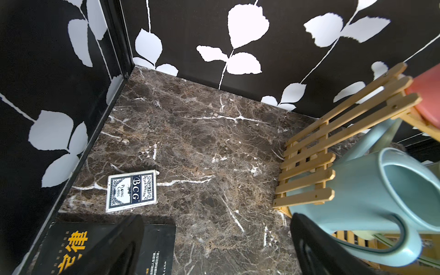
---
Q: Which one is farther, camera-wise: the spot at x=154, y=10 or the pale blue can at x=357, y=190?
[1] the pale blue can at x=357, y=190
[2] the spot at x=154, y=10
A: 2
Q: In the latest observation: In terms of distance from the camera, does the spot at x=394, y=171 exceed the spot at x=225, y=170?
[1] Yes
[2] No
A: 2
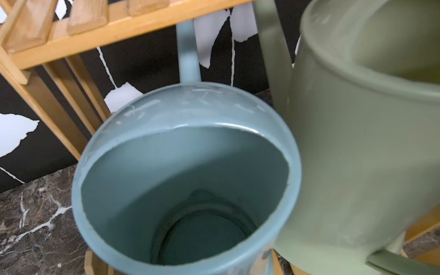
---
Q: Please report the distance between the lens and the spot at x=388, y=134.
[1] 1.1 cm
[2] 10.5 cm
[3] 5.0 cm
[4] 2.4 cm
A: 2
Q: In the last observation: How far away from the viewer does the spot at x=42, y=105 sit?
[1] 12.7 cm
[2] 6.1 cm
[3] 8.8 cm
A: 1
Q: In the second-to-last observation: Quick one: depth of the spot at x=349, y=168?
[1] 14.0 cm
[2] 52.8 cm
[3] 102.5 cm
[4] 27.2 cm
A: 4
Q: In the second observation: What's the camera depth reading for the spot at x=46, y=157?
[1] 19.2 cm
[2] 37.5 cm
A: 2
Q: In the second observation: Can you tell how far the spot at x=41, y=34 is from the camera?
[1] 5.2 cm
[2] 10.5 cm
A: 2
